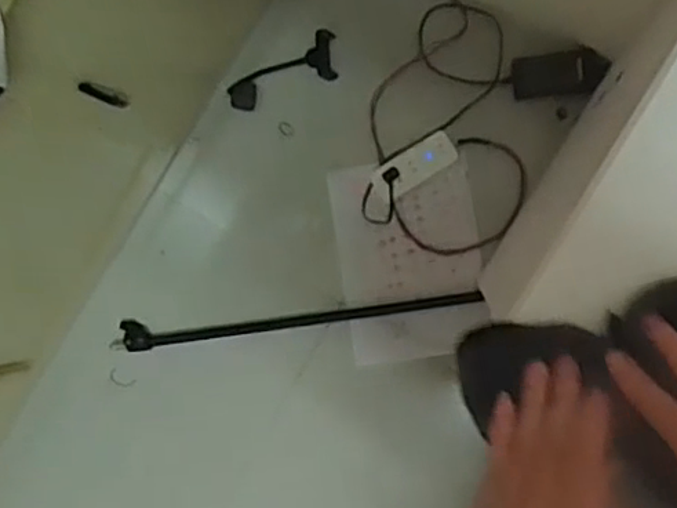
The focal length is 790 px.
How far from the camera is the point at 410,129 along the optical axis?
1.146 meters

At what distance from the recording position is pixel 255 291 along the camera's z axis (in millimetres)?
1228

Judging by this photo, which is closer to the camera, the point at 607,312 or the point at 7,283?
the point at 607,312

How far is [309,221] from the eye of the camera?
3.903ft

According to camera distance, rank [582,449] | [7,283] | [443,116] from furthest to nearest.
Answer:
[443,116] → [7,283] → [582,449]

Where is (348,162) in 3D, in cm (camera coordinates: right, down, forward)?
(1.4, -13.6, 116.3)

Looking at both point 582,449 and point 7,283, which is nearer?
point 582,449

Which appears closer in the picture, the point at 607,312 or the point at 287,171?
the point at 607,312

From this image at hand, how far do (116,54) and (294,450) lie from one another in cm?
70.0

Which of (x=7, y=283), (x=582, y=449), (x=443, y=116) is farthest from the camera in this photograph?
(x=443, y=116)

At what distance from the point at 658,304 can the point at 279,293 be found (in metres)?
0.890

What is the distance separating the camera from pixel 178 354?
1.289 meters

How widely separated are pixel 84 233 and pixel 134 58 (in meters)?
0.254

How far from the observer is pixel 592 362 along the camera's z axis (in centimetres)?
37.0

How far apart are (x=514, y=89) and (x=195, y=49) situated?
0.466 metres

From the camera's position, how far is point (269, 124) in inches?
46.17

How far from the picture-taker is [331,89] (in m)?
1.150

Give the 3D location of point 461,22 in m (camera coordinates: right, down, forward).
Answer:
(0.177, -0.332, 1.122)

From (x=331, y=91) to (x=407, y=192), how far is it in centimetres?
18.4

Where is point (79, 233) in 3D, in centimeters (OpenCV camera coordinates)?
(-36.0, -2.8, 111.5)

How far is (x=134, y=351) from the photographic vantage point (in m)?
1.238

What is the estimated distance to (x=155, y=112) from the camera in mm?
1118

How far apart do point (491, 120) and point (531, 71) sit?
9.1 centimetres
